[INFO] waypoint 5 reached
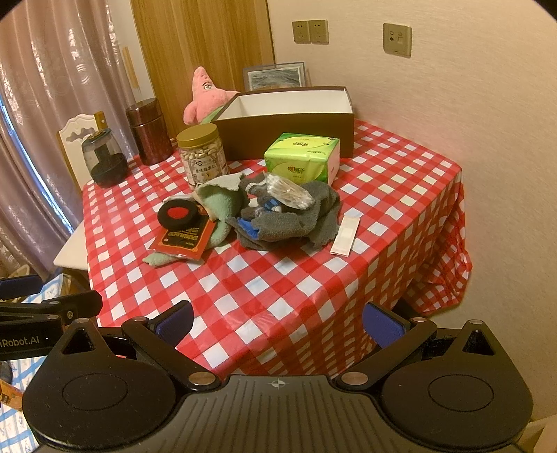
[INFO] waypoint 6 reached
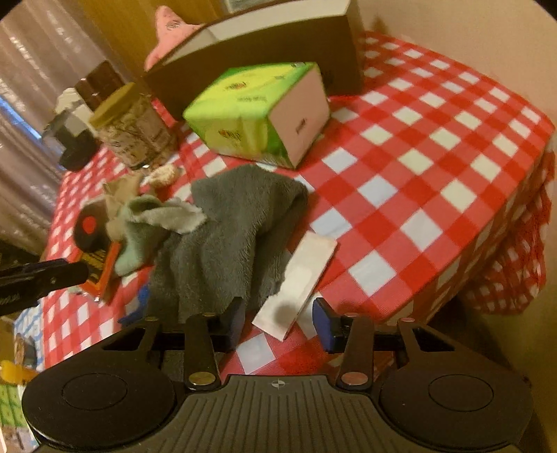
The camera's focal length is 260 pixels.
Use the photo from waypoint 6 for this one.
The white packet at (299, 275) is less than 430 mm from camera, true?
Yes.

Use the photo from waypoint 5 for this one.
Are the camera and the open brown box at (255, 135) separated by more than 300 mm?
Yes.

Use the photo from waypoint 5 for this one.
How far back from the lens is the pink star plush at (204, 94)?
The pink star plush at (204, 94) sits about 737 mm away.

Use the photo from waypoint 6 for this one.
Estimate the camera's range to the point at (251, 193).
202 mm.

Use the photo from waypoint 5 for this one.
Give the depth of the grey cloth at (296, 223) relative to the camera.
Approximately 376 mm.

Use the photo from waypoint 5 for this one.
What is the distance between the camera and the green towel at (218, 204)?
Depth: 431 mm.

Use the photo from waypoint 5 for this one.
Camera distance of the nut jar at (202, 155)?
That's 512 mm.

